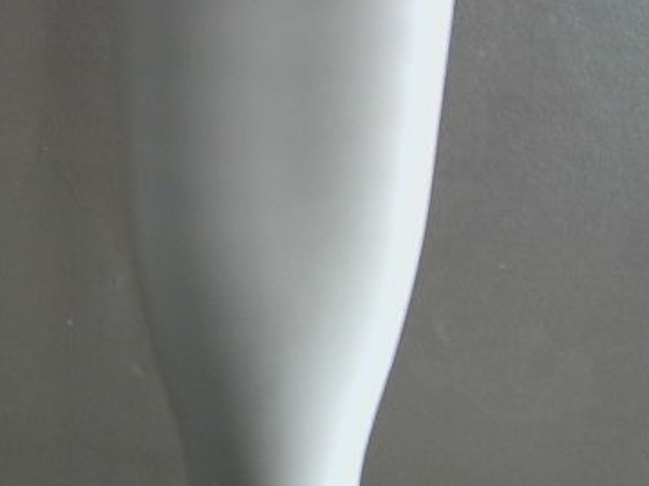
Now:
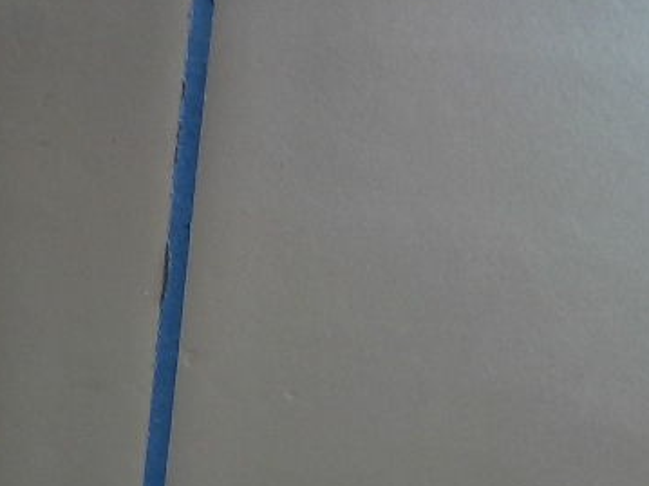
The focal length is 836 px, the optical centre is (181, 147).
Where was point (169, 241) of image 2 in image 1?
out of view
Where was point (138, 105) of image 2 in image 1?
out of view
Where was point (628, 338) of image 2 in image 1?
out of view
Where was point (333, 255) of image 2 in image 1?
out of view
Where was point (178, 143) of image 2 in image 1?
out of view
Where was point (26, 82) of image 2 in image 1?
out of view
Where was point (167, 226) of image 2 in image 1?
out of view
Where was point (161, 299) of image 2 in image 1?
out of view
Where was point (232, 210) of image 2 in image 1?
out of view
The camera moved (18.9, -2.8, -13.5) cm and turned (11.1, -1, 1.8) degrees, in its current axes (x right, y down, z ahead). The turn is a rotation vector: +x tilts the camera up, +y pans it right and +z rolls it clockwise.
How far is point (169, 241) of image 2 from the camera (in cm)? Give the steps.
Match in image 1: out of view, so can't triangulate
Depth ~ 37.1 cm
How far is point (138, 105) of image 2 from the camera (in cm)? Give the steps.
Match in image 1: out of view, so can't triangulate
Depth ~ 36.6 cm
